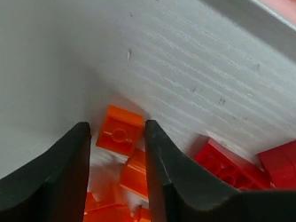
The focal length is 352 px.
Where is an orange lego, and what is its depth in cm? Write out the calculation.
Position in the image: (120, 133)
Edge pixels: (113, 152), (127, 111)
Span in pixels = √((127 − 113)² + (152 − 111)²) = 43 px
Actual span ≈ 1.8 cm
Depth = focal length × actual span / span in pixels = 352 × 1.8 / 43 = 14.7 cm
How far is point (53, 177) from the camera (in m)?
0.09
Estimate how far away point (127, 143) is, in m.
0.15
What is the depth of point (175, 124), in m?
0.15
